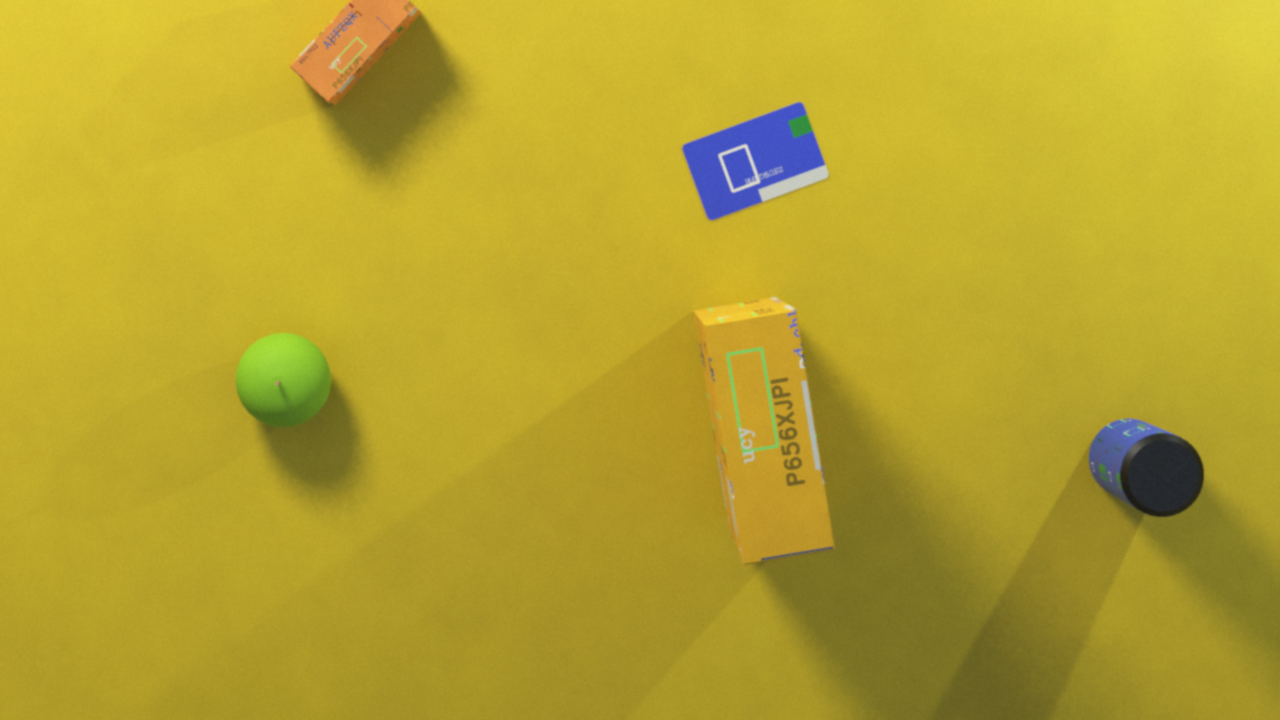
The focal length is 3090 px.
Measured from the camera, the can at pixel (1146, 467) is 1.9 metres away.
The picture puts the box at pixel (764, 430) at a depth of 1.8 metres.
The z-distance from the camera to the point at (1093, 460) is 2.0 metres.
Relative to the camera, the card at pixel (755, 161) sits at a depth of 2.1 metres.
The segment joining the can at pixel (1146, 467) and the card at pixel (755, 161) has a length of 0.3 metres.
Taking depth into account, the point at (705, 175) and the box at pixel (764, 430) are 0.3 metres apart.
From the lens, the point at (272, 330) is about 2.1 metres away.
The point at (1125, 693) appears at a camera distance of 2.1 metres.
